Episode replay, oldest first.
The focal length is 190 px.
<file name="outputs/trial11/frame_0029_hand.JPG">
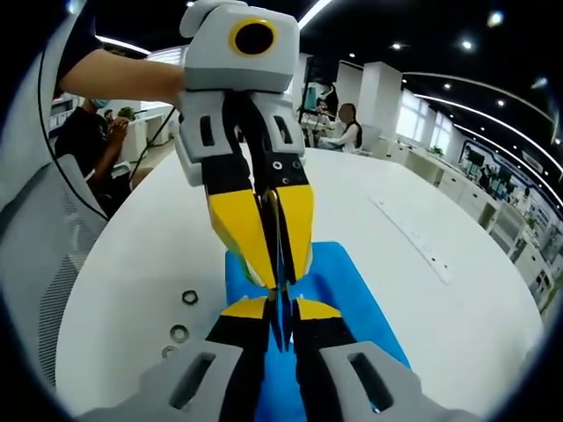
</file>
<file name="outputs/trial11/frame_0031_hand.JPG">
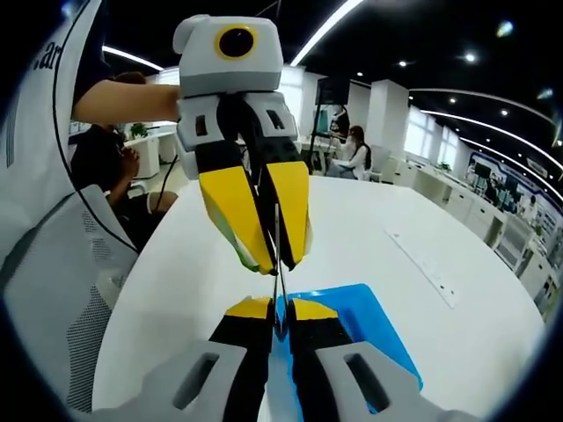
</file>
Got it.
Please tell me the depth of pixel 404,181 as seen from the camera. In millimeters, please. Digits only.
2831
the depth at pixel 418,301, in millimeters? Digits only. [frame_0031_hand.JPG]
242
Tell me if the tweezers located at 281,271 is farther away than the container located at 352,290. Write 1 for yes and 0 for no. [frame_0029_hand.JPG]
0
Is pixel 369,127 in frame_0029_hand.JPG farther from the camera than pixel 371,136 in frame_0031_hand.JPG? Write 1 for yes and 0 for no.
0
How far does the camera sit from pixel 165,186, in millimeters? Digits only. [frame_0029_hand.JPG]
357
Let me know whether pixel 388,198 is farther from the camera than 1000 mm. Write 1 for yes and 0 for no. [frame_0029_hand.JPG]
0
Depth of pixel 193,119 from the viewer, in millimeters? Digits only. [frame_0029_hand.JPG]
90
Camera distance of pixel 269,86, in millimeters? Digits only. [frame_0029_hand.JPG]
111
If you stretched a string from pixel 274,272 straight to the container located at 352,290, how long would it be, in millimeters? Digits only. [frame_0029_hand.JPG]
117
